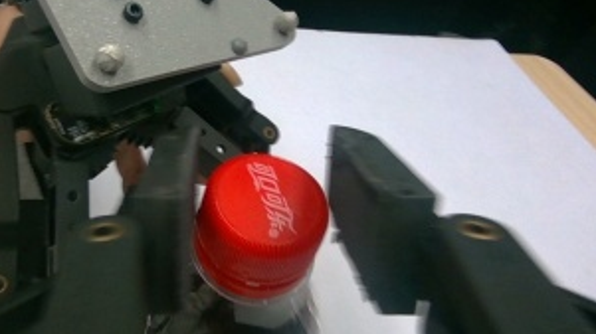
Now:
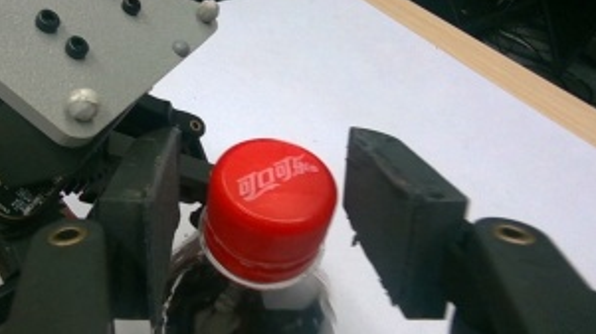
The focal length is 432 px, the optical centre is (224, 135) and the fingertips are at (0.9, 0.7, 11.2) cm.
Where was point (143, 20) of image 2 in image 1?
[213, 10]
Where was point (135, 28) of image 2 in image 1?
[201, 14]
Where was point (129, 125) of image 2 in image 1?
[210, 111]
